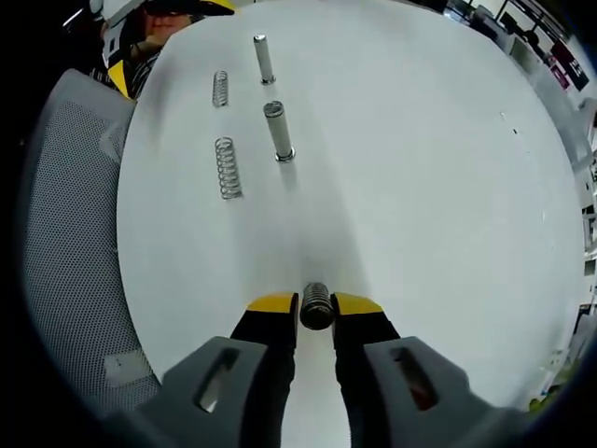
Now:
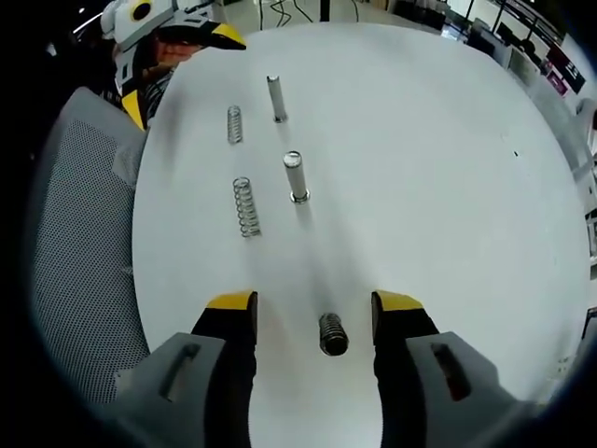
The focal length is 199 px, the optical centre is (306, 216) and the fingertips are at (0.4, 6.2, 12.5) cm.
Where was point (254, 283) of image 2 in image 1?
[234, 249]
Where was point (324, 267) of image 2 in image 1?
[308, 231]
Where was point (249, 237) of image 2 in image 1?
[230, 199]
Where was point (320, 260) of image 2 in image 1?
[304, 223]
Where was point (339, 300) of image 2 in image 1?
[324, 267]
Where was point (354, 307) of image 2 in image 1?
[340, 276]
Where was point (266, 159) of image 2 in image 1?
[251, 120]
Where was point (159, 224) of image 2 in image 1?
[142, 195]
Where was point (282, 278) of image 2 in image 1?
[263, 243]
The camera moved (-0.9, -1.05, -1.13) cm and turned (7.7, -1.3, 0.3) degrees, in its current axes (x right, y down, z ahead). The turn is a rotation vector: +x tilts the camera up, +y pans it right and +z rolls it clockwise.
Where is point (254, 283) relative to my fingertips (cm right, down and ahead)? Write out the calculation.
Match in image 1: (234, 249)
Lens distortion: small
With the camera's turn undone = (234, 249) rotated by (-7.7, 1.3, -0.3) degrees = (237, 277)
Shift in x = 237 - 254 = -17 px
Pixels from centre = 237 - 306 = -69 px
Depth = (focal length × move right - pixels from centre × move ahead) / shift = (199 × (-0.9) - (-69) × (-1.13)) / (-17) = (-179.1 - 77.97) / (-17) = -257.07 / (-17) = 15.1 cm
Right of the camera ≈ -4.3 cm
Down from the camera ≈ 5.4 cm
Offset = (right, down, depth) - fingertips = (-4.3, 5.4, 15.1) - (0.4, 6.2, 12.5) = (-4.7, -0.8, 2.6) cm
Between the fingers? no
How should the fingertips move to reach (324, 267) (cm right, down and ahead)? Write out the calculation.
Match in image 1: (308, 231)
Lens distortion: small
With the camera's turn undone = (308, 231) rotated by (-7.7, 1.3, -0.3) degrees = (313, 258)
Shift in x = 313 - 324 = -11 px
Pixels from centre = 313 - 306 = 7 px
Depth = (focal length × move right - pixels from centre × move ahead) / shift = (199 × (-0.9) - 7 × (-1.13)) / (-11) = (-179.1 - (-7.91)) / (-11) = -171.19 / (-11) = 15.6 cm
Right of the camera = (x - centre x) × depth / focal length = (324 - 306) × 15.6 / 199 = 1.4 cm
Down from the camera = (y - centre y) × depth / focal length = (267 - 216) × 15.6 / 199 = 4.0 cm
Offset = (right, down, depth) - fingertips = (1.4, 4.0, 15.6) - (0.4, 6.2, 12.5) = (1.0, -2.2, 3.1) cm
Between the fingers? no
